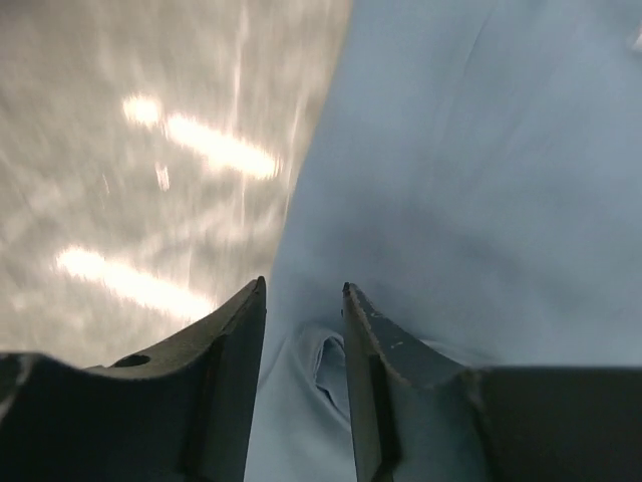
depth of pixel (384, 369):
7.2 centimeters
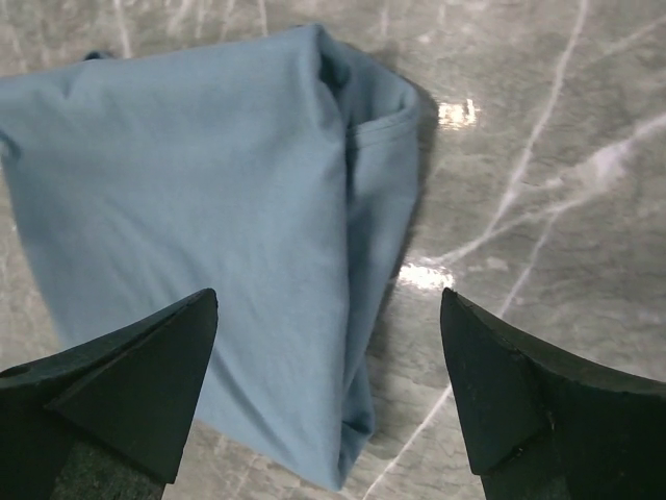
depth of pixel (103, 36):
26.1 centimeters
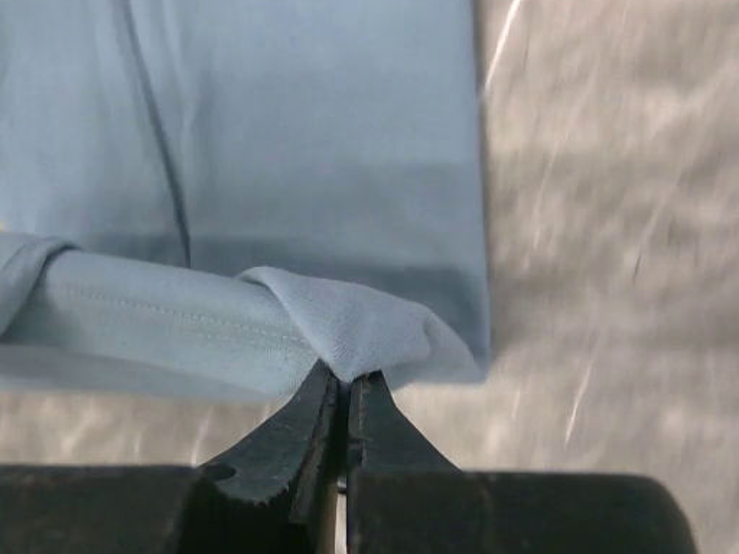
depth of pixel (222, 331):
16.3 centimeters
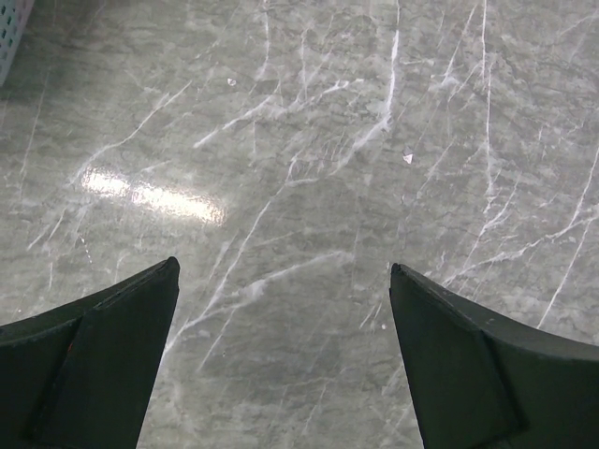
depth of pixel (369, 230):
33.6 centimeters
